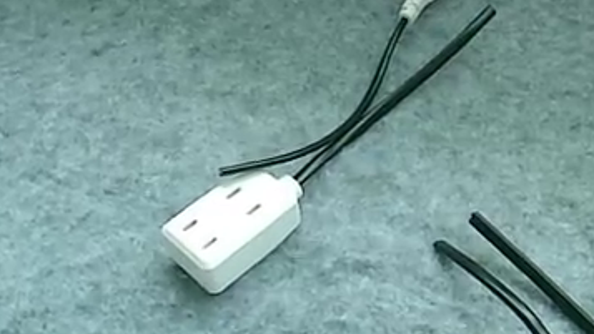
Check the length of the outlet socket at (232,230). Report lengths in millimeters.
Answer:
about 56 mm
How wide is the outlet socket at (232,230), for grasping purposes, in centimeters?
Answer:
about 3.3 cm
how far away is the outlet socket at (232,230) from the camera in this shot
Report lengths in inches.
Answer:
about 11.3 in
